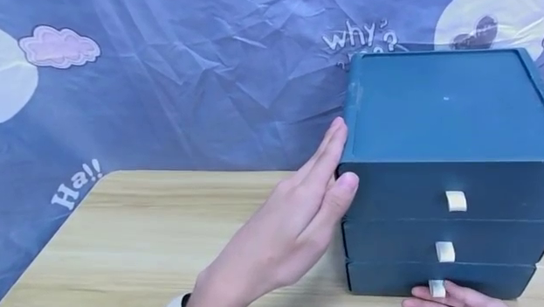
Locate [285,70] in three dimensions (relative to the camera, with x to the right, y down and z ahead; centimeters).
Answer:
(1.9, -11.5, 53.1)

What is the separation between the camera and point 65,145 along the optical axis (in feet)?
2.104

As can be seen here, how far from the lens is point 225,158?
644 millimetres

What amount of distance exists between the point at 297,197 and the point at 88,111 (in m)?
0.441

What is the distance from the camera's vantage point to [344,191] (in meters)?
0.283

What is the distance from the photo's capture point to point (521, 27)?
431mm

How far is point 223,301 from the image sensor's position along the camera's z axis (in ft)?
0.888

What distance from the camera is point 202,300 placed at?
0.277m

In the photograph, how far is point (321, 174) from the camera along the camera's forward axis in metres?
0.293

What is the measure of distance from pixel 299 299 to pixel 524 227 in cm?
26.0

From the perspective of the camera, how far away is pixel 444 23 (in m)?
0.453

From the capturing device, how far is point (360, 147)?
32.8 centimetres

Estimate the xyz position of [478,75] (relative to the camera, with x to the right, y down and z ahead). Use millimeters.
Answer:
(199, -84, 377)

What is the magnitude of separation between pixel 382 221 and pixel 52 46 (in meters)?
0.463

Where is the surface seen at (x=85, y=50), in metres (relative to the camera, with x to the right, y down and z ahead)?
(-0.222, -0.137, 0.555)
